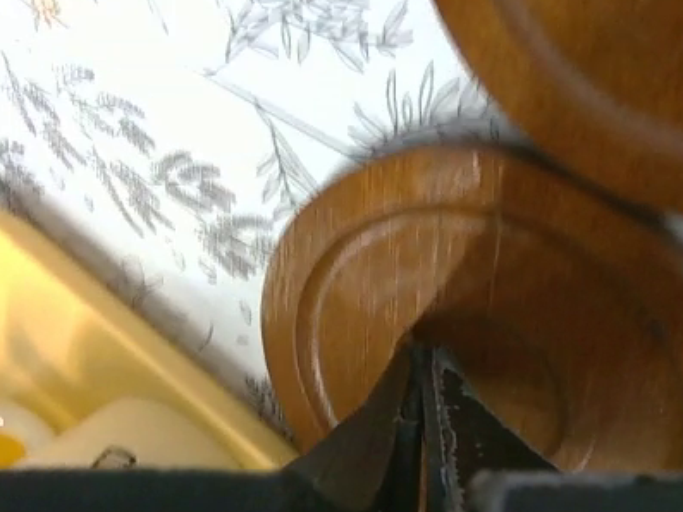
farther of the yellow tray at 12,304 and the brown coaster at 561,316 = the yellow tray
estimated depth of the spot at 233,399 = 8 in
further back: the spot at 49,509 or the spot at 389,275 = the spot at 389,275
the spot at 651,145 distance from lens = 4 in
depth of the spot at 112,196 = 8 in
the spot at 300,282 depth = 6 in
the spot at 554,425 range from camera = 5 in
